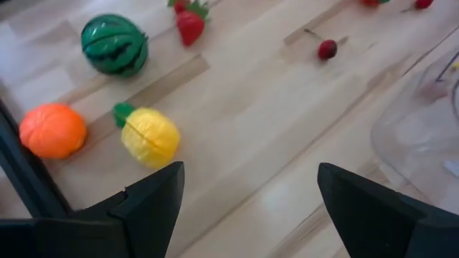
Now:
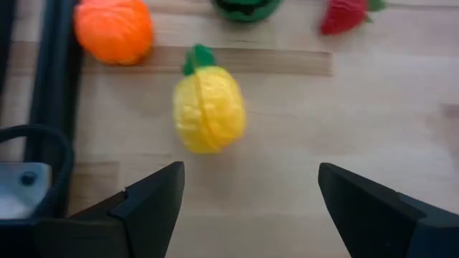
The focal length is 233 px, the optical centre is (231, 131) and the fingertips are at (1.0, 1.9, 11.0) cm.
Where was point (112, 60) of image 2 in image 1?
[67, 152]
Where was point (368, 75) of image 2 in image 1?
[231, 52]
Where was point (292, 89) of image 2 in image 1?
[192, 90]
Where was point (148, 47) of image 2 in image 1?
[84, 128]
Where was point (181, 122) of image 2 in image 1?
[138, 155]
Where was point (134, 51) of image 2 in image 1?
[77, 136]
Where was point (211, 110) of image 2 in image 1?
[150, 135]
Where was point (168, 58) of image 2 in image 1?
[102, 126]
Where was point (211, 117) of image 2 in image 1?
[153, 139]
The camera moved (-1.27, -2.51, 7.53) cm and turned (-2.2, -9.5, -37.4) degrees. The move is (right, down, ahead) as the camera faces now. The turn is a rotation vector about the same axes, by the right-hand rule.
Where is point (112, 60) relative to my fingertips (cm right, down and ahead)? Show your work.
In image 1: (67, 152)
Lens distortion: small, but the point shifts too little to triangulate reliably
Depth ≈ 16.9 cm
Right of the camera = (x − centre x) × depth / focal length = (112 − 231) × 16.9 / 233 = -8.6 cm
Down from the camera = (y − centre y) × depth / focal length = (60 − 131) × 16.9 / 233 = -5.1 cm
Offset = (right, down, depth) − fingertips = (-8.6, -5.1, 16.9) − (1.0, 1.9, 11.0) = (-9.6, -7.0, 5.9) cm
Between the fingers? no
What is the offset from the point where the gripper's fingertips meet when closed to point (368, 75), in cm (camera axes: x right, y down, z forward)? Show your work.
In image 1: (231, 52)
Lens distortion: small
With the camera's turn undone = (231, 52) rotated by (2.2, 9.5, 37.4) degrees = (321, 69)
Shift in x = 321 − 368 = -47 px
Pixels from centre = 321 − 231 = 90 px
Depth = (focal length × move right − pixels from centre × move ahead) / shift = (233 × (-1.27) − 90 × 7.53) / (-47) = (-295.91 − 677.7) / (-47) = -973.61 / (-47) = 20.7 cm
Right of the camera ≈ 12.4 cm
Down from the camera ≈ -5.0 cm
Offset = (right, down, depth) − fingertips = (12.4, -5.0, 20.7) − (1.0, 1.9, 11.0) = (11.4, -6.9, 9.7) cm
Between the fingers? no
